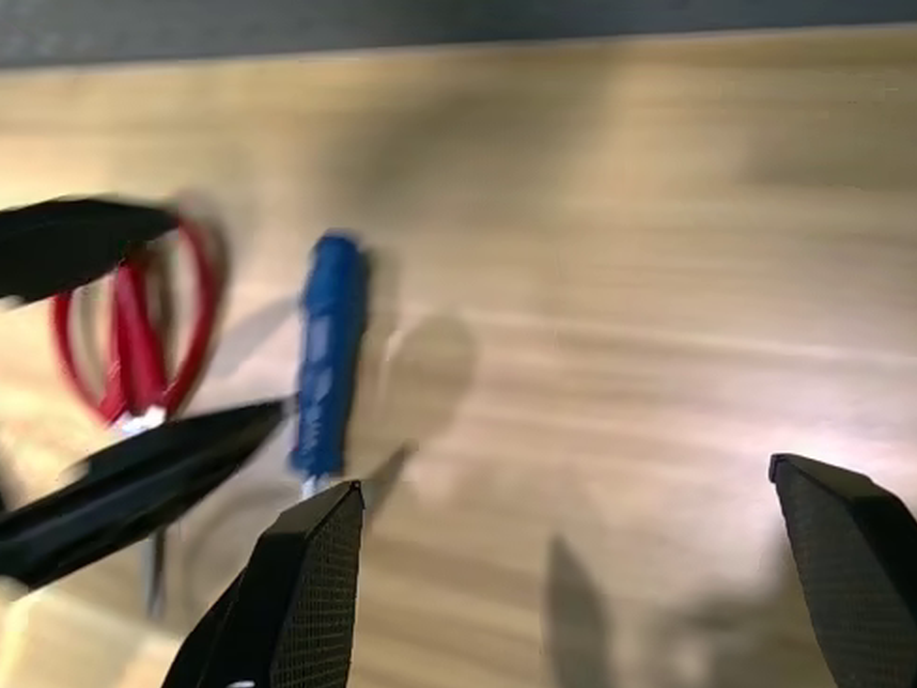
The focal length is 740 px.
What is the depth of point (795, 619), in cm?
21.1
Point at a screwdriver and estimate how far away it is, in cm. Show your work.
Pixel: (329, 348)
Edge pixels: (300, 362), (358, 367)
Size in pixels = √((358 − 300)² + (367 − 362)²) = 58 px
Physical size ≈ 2.0 cm
Distance from the camera = focal length × physical size ÷ size in pixels = 740 × 2.0 ÷ 58 = 25.5 cm
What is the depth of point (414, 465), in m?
0.256
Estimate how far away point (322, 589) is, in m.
0.104
